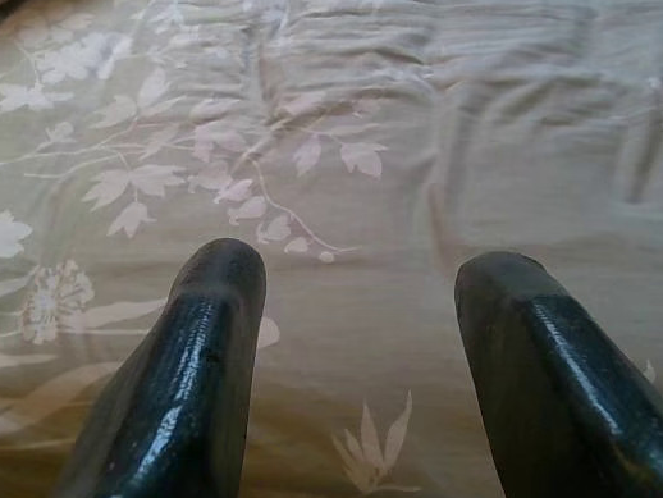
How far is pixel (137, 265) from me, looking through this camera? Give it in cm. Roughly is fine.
approximately 36 centimeters
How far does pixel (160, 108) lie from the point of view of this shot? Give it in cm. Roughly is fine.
approximately 43 centimeters
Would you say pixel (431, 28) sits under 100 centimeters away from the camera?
yes
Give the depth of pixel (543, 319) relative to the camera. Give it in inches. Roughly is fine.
approximately 3 inches
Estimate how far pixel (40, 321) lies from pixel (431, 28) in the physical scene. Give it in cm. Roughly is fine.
approximately 40 centimeters
